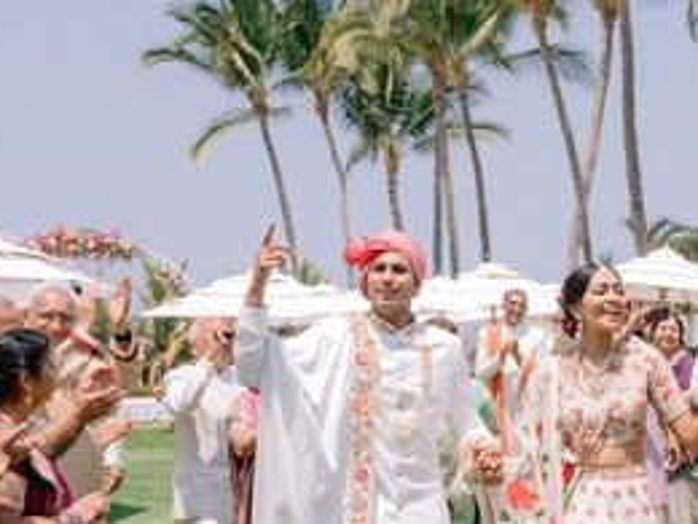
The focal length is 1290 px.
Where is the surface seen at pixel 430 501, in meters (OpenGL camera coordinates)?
(0.32, -0.93, -5.06)

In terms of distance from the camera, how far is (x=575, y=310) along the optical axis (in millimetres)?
5130

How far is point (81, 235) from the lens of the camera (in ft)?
102

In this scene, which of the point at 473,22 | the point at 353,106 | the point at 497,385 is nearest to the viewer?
the point at 497,385

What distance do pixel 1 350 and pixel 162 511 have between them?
1145 cm

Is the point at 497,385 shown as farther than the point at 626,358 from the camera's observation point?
Yes

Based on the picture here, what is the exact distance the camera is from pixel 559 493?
16.3 ft

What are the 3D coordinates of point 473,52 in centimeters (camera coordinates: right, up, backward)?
(305, 510, -3131)

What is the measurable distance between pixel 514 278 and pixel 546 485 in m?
9.28

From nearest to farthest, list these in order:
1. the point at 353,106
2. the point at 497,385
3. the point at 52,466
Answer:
the point at 52,466 < the point at 497,385 < the point at 353,106

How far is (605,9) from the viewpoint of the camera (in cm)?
2440

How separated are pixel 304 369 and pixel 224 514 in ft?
10.2

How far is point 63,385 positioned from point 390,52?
2765 centimetres

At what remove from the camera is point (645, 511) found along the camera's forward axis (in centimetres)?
488

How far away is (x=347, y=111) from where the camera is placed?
40400 millimetres

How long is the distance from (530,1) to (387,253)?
813 inches

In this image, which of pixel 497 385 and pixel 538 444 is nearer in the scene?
pixel 538 444

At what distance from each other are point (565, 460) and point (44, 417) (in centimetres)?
212

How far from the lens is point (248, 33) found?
39439 mm

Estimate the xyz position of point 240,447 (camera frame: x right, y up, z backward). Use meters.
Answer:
(-0.59, -1.02, -7.25)

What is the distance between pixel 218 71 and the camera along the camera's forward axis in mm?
40325

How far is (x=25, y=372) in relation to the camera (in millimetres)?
4500
